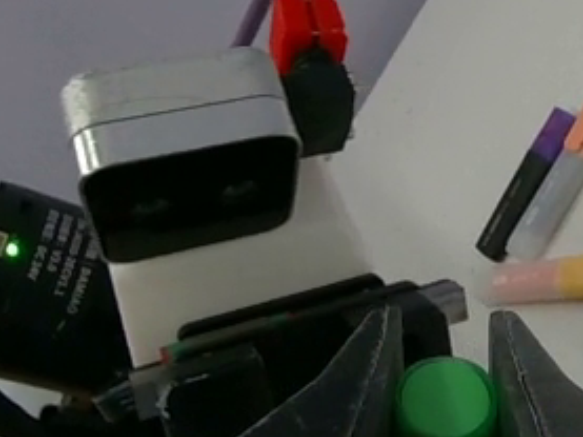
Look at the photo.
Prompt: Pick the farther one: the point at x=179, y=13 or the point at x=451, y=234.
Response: point at x=179, y=13

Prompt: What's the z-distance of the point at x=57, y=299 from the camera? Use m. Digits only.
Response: 0.248

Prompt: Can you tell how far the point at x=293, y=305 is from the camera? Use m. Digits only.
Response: 0.195

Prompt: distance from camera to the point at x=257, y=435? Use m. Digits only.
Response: 0.093

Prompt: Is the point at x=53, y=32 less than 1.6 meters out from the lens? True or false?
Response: true

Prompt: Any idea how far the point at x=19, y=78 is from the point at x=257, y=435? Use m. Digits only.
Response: 0.673

